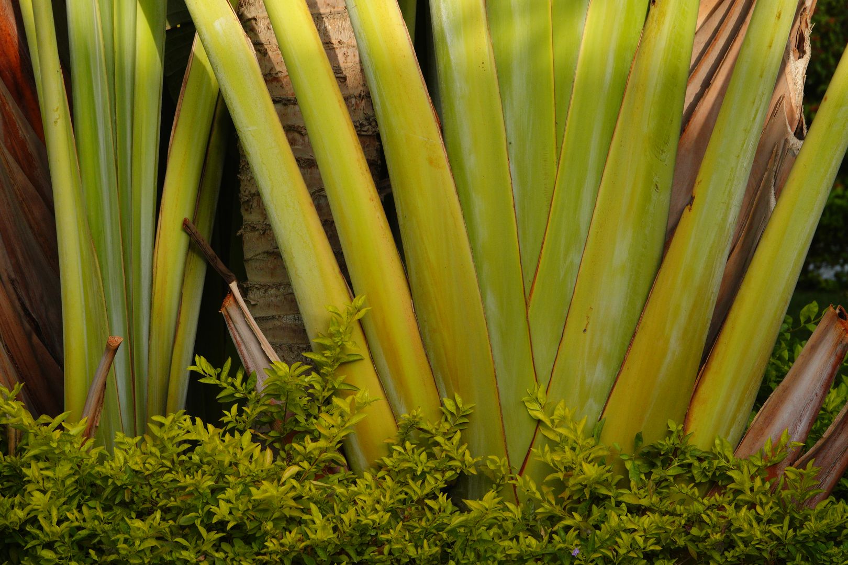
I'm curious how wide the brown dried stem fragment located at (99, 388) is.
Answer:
Around 0.02 m
